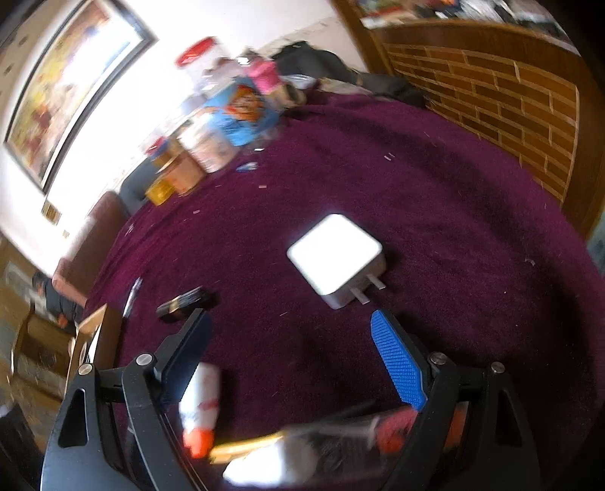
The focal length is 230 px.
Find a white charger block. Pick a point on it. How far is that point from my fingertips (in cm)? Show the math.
Where the fingertips would meet: pixel (292, 312), depth ≈ 12.9 cm
White charger block: pixel (337, 256), depth ≈ 14.3 cm
Forward = object depth − fingertip depth = 14.3 − 12.9 = 1.4 cm
Right of the fingertips ≈ 2.8 cm
Down from the fingertips ≈ -3.1 cm
Distance = √(forward² + right² + down²) = √(1.4² + 2.8² + (-3.1)²) = 4.4 cm
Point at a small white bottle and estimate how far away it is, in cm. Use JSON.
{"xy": [198, 406], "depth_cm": 12.7}
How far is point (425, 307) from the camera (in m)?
0.116
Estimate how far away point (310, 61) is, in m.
1.049
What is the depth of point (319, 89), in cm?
43.9
